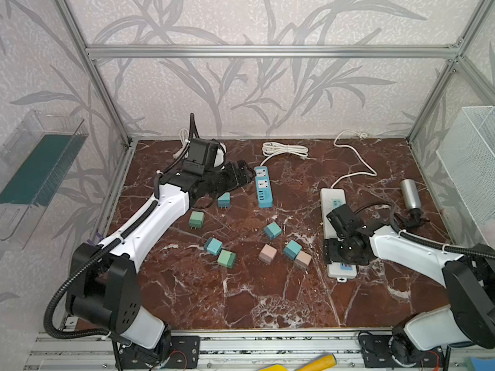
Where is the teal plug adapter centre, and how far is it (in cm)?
(273, 230), 95.9 cm
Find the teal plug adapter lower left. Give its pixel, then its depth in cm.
(214, 245), 92.5 cm
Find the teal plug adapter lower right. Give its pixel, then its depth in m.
(293, 248), 0.918 m
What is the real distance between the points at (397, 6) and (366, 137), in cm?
52.5
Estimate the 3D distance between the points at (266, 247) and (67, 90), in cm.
77.9
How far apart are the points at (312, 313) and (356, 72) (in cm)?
80.3
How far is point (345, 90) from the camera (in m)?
1.126
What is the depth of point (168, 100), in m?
1.149
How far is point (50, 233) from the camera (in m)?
0.844
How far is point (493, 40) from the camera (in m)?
0.860
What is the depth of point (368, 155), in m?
1.194
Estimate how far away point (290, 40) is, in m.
0.974
